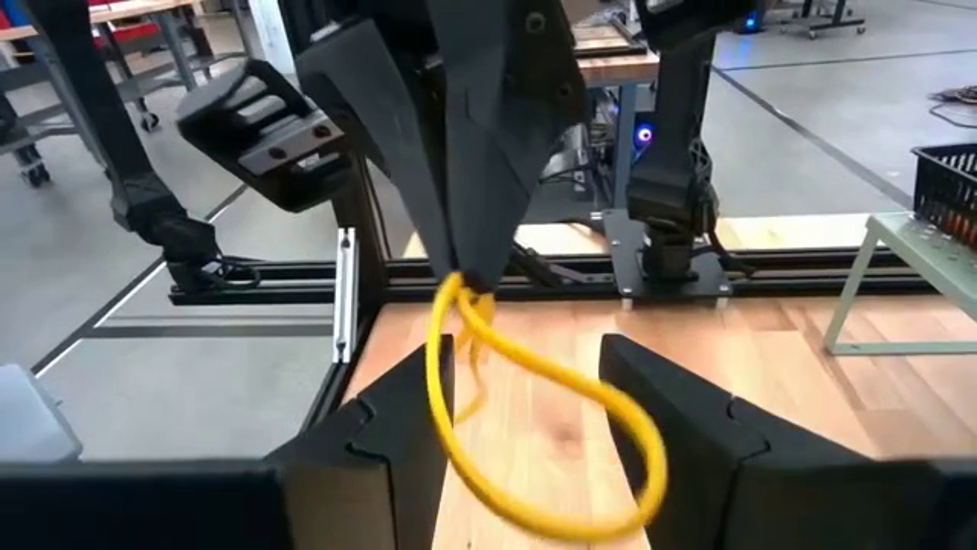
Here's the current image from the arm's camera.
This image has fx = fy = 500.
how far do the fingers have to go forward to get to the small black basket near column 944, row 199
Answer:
~27.5 cm
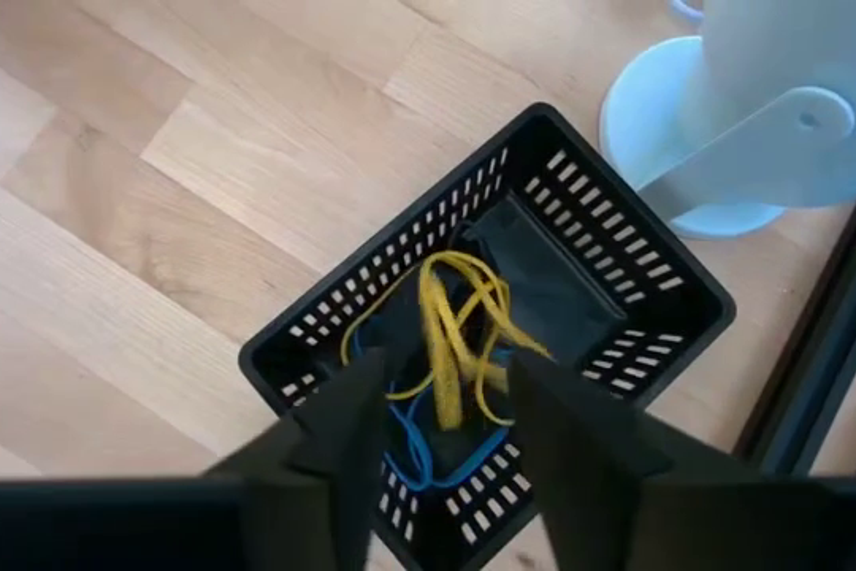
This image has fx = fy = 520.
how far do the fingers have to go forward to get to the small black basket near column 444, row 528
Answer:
~5.8 cm
